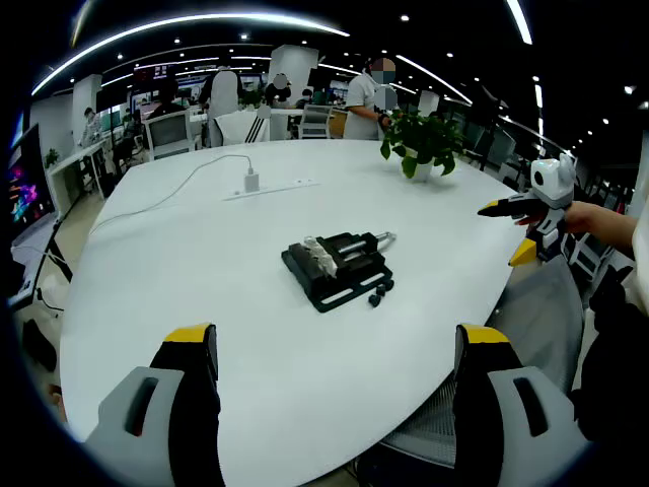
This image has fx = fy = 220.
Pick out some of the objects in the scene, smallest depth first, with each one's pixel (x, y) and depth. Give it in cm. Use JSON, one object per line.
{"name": "white power adapter", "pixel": [251, 184], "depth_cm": 52.4}
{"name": "green potted plant", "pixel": [422, 143], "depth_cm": 68.1}
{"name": "white office chair", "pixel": [240, 127], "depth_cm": 98.3}
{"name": "white office chair", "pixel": [169, 134], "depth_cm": 132.0}
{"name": "white office chair", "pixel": [313, 123], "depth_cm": 282.9}
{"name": "computer monitor", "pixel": [317, 78], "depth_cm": 326.5}

